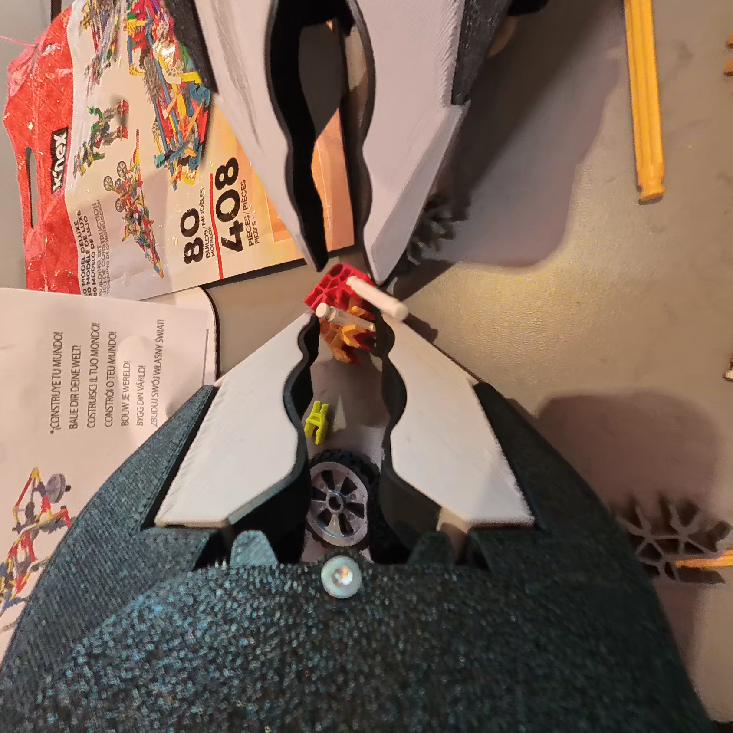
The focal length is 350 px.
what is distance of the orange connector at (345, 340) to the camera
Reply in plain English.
The distance from the camera to the orange connector at (345, 340) comes out to 14.0 cm.

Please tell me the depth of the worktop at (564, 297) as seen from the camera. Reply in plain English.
The distance from the camera to the worktop at (564, 297) is 12.5 cm.

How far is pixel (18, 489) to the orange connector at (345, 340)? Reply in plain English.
Measured point to point, pixel (18, 489) and the orange connector at (345, 340) are 10.5 cm apart.

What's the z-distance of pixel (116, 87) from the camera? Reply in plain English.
The distance from the camera to pixel (116, 87) is 22.2 cm.

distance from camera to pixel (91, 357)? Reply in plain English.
The depth of pixel (91, 357) is 9.1 cm.

